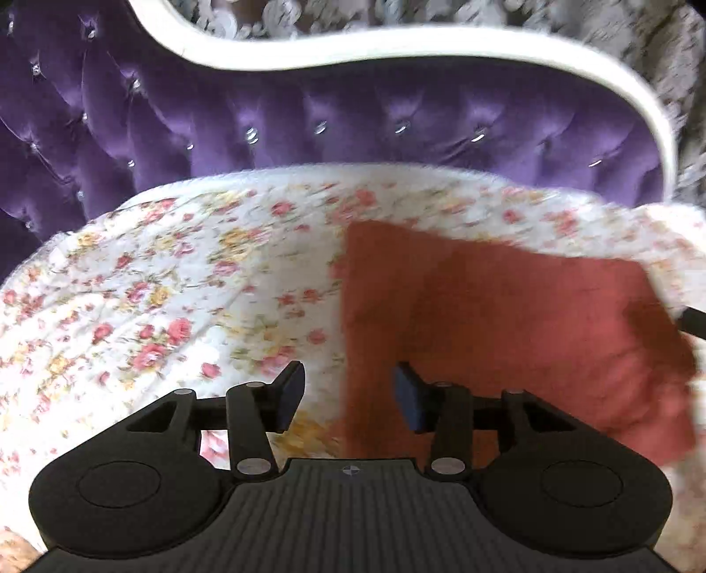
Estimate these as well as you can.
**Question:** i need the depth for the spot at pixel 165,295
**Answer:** About 268 millimeters.

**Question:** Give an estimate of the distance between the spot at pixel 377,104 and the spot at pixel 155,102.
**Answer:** About 299 millimeters.

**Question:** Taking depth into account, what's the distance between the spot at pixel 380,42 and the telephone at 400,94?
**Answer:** I can't see the telephone here.

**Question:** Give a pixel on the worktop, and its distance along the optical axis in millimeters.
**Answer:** The camera can't see the worktop from here.

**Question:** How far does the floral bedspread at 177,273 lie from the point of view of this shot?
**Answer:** About 285 millimeters.

